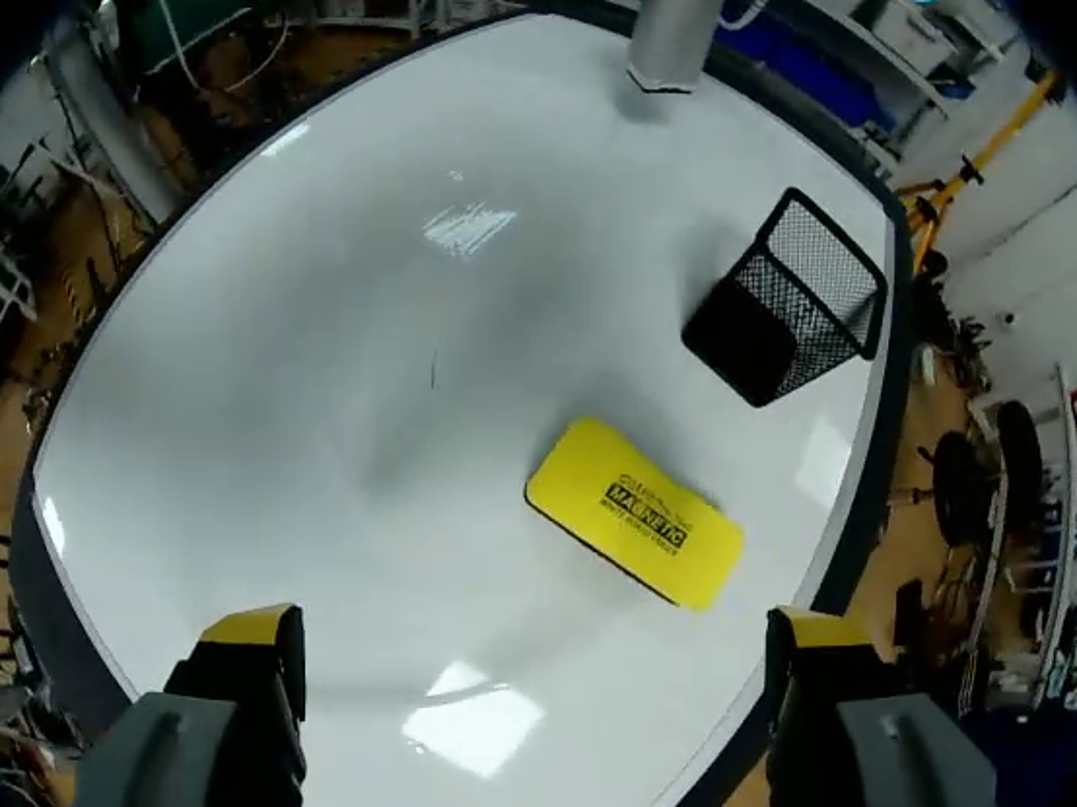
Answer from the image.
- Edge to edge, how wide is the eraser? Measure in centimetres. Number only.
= 5.0
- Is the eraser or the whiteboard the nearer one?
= eraser
